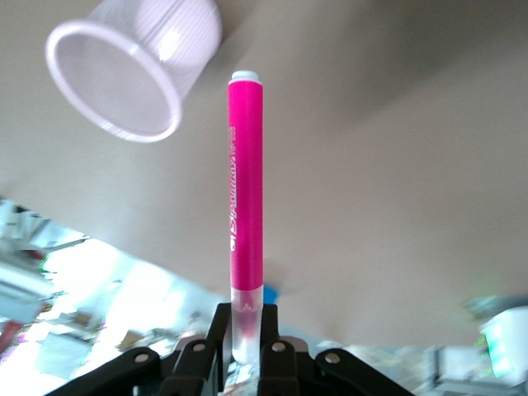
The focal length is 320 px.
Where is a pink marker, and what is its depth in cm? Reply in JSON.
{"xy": [244, 88], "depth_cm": 12.5}
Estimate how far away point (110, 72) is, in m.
0.248
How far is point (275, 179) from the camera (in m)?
0.404
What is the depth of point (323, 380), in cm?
10.5
